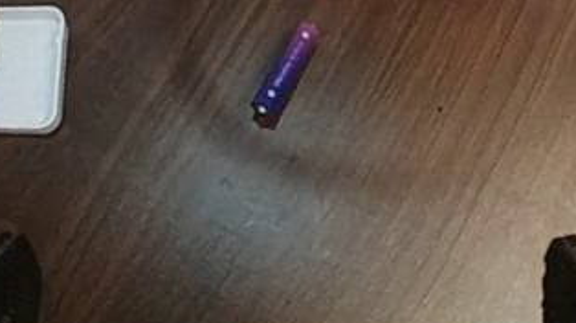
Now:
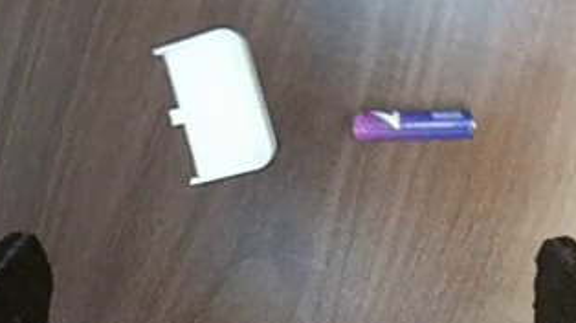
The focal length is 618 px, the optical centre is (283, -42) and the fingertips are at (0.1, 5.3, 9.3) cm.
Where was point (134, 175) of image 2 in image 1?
out of view
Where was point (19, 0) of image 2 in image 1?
out of view
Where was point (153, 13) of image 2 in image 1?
out of view
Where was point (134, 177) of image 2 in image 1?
out of view
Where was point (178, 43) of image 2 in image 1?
[14, 8]
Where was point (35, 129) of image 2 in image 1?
out of view
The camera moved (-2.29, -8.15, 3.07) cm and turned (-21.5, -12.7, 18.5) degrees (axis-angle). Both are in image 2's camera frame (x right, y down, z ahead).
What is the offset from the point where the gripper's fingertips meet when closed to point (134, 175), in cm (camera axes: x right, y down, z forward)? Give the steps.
Match in image 1: out of view, so can't triangulate
Depth by eye ≈ 24.7 cm
Right of the camera ≈ -6.3 cm
Down from the camera ≈ 9.2 cm
Offset = (right, down, depth) - fingertips = (-6.3, 9.2, 24.7) - (0.1, 5.3, 9.3) = (-6.4, 3.9, 15.4) cm
Between the fingers? no
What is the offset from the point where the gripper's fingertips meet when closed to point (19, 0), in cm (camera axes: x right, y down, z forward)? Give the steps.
Match in image 1: out of view, so can't triangulate
Depth by eye ≈ 27.8 cm
Right of the camera ≈ -12.7 cm
Down from the camera ≈ 2.0 cm
Offset = (right, down, depth) - fingertips = (-12.7, 2.0, 27.8) - (0.1, 5.3, 9.3) = (-12.8, -3.3, 18.5) cm
Between the fingers? no
